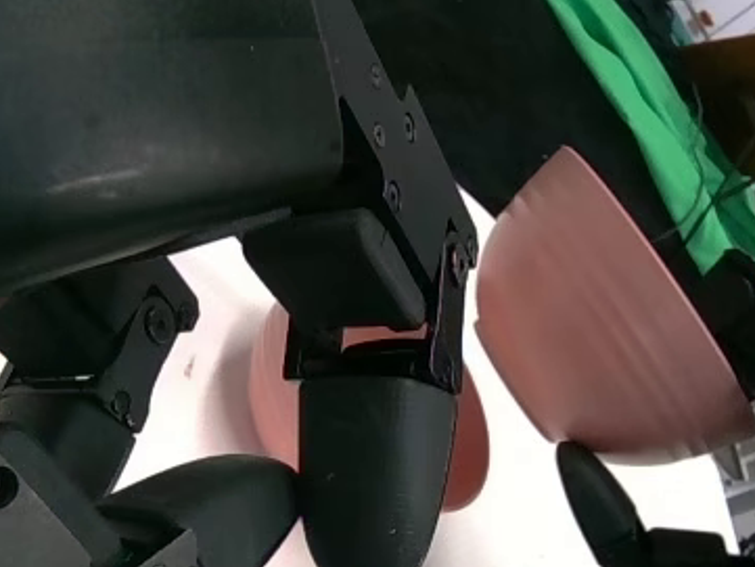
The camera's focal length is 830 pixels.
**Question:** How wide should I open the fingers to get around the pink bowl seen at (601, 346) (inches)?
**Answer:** 3.7 inches

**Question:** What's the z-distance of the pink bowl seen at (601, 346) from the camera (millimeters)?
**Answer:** 248 millimeters

